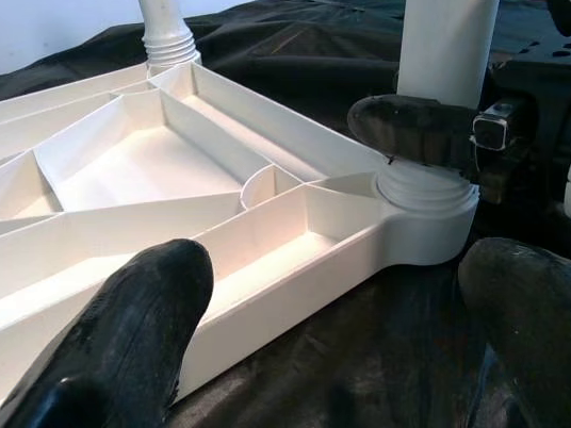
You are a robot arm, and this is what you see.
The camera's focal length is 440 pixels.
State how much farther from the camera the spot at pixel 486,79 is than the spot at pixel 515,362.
From the viewpoint, the spot at pixel 486,79 is farther than the spot at pixel 515,362 by approximately 88 millimetres.
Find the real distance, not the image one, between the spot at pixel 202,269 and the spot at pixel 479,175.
The distance from the spot at pixel 202,269 to the spot at pixel 479,175 is 111 millimetres.
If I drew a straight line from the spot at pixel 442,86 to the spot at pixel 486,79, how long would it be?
The estimated distance from the spot at pixel 486,79 to the spot at pixel 442,86 is 17 millimetres.
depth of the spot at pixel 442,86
The scene depth at the spot at pixel 442,86 is 166 millimetres.
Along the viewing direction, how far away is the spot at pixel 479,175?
The range from the camera to the spot at pixel 479,175 is 156 millimetres.
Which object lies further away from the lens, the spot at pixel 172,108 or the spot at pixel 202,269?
From the camera's viewpoint, the farther of the spot at pixel 172,108 and the spot at pixel 202,269 is the spot at pixel 172,108.
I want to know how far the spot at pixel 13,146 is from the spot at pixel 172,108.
The distance of the spot at pixel 13,146 from the spot at pixel 172,108 is about 106 millimetres.
